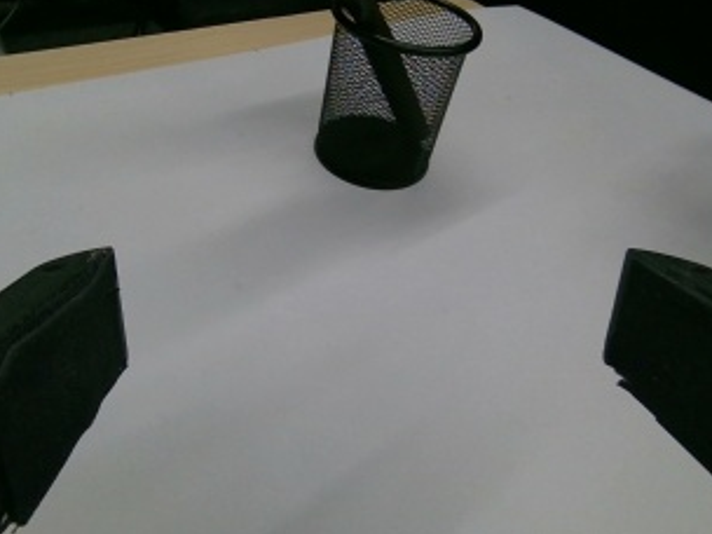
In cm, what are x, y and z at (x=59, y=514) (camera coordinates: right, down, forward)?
(-10.7, 8.9, 17.7)

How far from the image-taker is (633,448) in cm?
24.4

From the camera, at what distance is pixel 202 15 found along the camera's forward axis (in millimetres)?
983

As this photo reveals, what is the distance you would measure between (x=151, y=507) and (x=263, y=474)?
0.141 feet

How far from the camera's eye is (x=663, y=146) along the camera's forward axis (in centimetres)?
46.1

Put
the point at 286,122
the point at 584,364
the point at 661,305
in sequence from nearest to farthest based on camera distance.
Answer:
1. the point at 661,305
2. the point at 584,364
3. the point at 286,122

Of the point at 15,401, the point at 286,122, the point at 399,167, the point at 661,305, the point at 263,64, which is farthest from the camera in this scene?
the point at 263,64

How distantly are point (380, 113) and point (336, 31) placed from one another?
2.09 inches

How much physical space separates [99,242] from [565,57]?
1.700 feet

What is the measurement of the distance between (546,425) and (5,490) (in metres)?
0.231

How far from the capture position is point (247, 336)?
24.4 cm

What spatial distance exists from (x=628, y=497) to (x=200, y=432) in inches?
7.39

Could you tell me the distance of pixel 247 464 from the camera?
0.664 ft

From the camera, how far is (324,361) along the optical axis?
0.798 ft

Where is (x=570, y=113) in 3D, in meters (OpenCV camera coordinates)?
(0.195, -0.140, 0.472)

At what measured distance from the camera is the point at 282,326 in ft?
0.826

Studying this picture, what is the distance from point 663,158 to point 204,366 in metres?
0.421

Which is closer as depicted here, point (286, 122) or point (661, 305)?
point (661, 305)

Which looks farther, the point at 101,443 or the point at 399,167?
the point at 399,167

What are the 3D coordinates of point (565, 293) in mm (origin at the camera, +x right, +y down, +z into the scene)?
(124, 16, 307)

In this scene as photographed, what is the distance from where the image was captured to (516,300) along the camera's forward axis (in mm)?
296

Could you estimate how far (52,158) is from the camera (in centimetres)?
30.3

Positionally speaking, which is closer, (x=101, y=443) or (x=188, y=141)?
(x=101, y=443)
